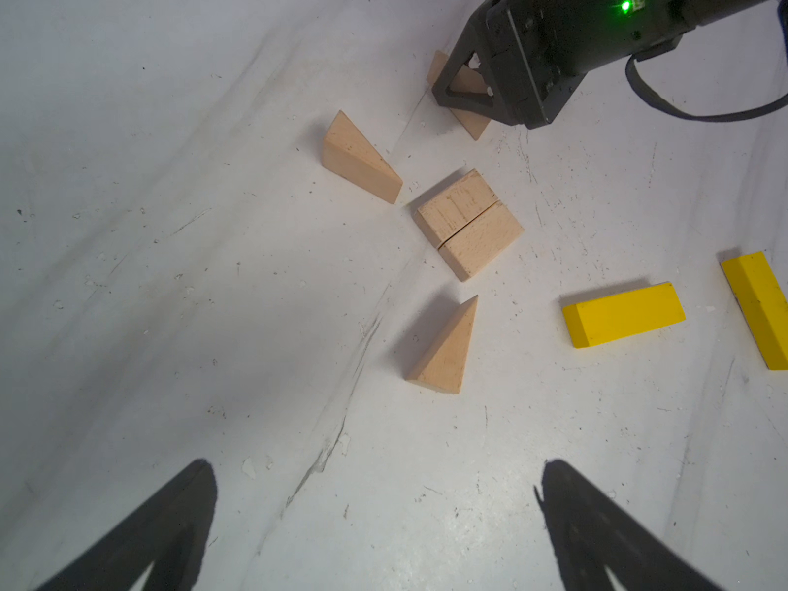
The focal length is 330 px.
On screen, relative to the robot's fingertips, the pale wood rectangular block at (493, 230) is higher.
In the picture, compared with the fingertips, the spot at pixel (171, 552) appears lower.
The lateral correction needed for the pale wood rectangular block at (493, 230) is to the right.
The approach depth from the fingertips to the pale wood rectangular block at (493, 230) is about 17.1cm.
